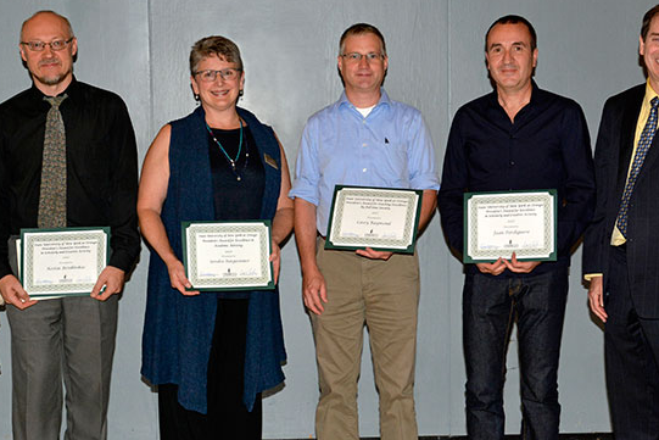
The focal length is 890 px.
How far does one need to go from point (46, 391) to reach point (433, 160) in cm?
180

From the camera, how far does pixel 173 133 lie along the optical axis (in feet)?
11.2

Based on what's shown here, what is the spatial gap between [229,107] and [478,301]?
1.23 metres

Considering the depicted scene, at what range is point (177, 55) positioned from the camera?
14.2 feet

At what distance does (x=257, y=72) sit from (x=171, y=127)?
1007 millimetres

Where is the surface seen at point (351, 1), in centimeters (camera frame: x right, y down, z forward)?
(11, -106, 435)

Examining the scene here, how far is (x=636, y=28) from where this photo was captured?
4.47 m

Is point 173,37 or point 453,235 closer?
point 453,235

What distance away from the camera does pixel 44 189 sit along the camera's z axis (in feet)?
11.2

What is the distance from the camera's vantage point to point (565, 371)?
15.0 ft

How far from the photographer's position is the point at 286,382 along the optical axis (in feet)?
14.6

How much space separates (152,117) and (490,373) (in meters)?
2.05

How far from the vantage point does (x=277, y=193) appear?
11.4 feet

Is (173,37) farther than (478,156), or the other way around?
(173,37)

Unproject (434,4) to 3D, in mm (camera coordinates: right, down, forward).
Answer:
(509, -1051, 4376)

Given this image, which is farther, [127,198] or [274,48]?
[274,48]

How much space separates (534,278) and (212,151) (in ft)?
4.34

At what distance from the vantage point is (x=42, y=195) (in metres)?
3.41

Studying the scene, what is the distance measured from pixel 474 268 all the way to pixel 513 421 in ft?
4.55

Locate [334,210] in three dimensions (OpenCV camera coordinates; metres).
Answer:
(0.02, -0.04, 3.45)

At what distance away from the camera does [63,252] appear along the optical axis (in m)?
3.36
